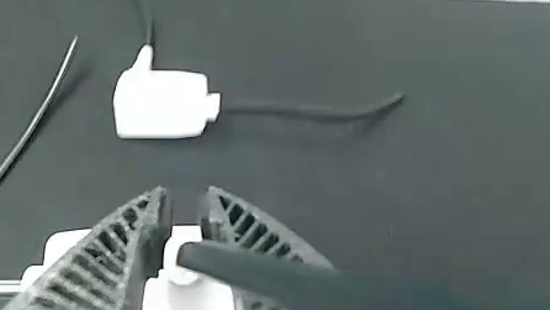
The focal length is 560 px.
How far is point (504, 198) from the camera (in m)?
0.310
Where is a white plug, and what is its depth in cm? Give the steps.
Location: (158, 105)
Edges: (115, 92), (207, 92)
Apparent span = 207 - 115 = 92 px
Real span ~ 5.1 cm
Distance from the camera = focal length * real span / apparent span = 560 * 5.1 / 92 = 31.0 cm
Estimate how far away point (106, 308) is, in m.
0.093
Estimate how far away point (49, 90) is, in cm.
33.5
